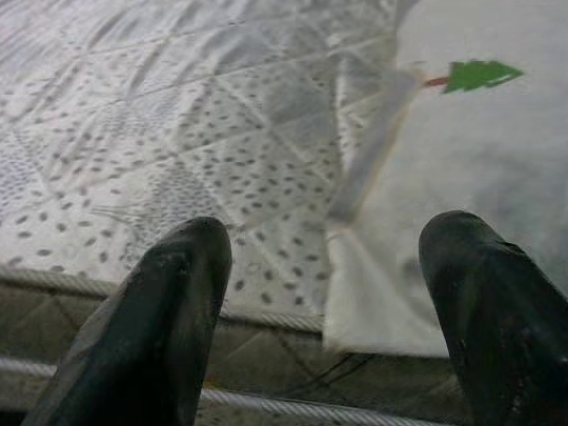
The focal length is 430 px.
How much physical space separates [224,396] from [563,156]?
262 mm

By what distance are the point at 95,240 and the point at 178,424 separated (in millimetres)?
259

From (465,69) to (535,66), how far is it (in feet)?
0.14

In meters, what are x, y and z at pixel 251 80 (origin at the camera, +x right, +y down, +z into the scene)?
(-0.035, -0.144, 0.470)

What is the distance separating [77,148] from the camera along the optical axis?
0.37 meters

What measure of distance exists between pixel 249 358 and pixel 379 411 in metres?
0.10

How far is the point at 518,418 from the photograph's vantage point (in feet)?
0.21

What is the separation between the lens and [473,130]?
0.825 ft

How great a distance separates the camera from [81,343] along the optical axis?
64 mm

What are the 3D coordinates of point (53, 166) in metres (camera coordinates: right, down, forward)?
(-0.185, -0.037, 0.350)

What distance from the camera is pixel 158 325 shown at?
0.06 metres

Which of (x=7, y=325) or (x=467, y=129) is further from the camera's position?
(x=7, y=325)

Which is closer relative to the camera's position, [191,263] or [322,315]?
[191,263]

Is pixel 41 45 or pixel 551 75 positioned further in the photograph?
pixel 41 45

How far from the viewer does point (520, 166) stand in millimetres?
237

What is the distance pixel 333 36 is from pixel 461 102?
0.35 m

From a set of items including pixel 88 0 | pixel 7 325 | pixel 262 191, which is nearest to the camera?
pixel 7 325

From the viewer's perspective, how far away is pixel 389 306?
0.27 m

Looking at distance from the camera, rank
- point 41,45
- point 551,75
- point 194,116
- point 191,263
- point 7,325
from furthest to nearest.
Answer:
point 41,45 → point 194,116 → point 7,325 → point 551,75 → point 191,263

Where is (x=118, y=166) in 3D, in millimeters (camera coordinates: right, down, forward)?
(-135, -38, 356)

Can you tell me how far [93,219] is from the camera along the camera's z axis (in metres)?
0.32

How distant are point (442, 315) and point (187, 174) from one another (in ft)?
0.96

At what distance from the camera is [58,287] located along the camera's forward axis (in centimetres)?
28.0
